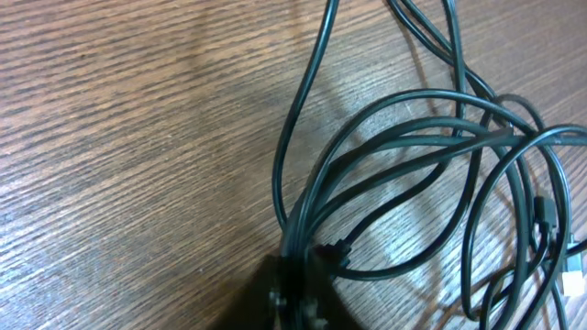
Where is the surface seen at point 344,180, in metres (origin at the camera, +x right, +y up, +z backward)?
(0.022, -0.006, -0.130)

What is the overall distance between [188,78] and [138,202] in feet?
0.16

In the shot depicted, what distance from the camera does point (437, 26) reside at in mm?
165

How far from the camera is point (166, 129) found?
0.349 ft

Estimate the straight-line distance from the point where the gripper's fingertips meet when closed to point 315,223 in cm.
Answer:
1.7

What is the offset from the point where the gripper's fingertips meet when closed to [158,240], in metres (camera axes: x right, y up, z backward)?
(-0.045, 0.008, -0.005)

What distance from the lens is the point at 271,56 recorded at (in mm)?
126

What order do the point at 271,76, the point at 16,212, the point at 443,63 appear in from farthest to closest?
the point at 443,63 > the point at 271,76 > the point at 16,212

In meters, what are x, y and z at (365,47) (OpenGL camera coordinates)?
(0.035, 0.058, -0.145)

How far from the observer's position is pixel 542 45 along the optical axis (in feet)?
0.66

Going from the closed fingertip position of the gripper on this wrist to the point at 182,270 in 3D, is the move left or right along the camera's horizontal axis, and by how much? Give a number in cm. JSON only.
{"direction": "left", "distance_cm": 3.8}

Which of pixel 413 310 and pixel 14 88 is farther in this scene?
pixel 413 310

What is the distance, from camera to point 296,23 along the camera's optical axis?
5.21 inches

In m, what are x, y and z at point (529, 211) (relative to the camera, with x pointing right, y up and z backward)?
(0.131, -0.025, -0.163)

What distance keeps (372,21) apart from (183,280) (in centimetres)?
14.4

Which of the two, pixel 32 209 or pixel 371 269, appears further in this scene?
pixel 371 269

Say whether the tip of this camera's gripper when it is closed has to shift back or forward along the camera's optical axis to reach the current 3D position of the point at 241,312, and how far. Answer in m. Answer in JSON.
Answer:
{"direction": "back", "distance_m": 0.036}

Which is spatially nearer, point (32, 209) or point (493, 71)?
point (32, 209)

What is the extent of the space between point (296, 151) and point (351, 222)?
0.127ft

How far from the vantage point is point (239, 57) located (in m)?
0.12

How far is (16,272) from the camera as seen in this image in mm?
86

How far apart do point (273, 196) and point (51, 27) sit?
95 millimetres

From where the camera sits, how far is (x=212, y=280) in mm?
105

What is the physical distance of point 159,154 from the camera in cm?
10.4

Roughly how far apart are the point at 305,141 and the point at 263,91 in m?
0.03

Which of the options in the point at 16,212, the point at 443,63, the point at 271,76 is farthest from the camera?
the point at 443,63

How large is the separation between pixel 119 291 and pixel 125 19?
9.4 cm
